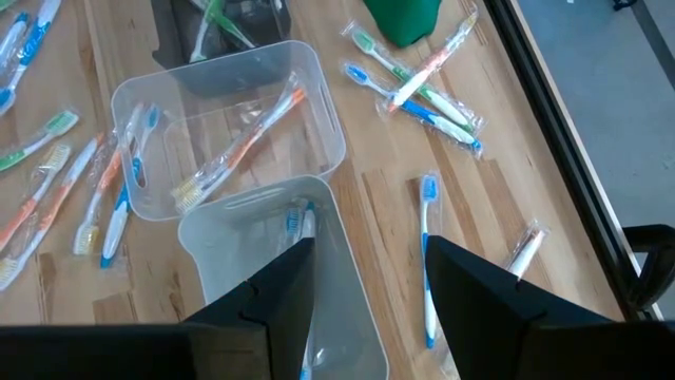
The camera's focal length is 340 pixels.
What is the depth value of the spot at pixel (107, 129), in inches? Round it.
Roughly 15 in

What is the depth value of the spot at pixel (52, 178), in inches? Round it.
Roughly 14 in

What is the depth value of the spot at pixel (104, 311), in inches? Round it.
Roughly 14 in

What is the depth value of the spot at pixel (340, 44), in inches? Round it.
Roughly 17 in

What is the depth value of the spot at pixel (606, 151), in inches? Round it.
Roughly 54 in

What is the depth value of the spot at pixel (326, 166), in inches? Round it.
Roughly 15 in

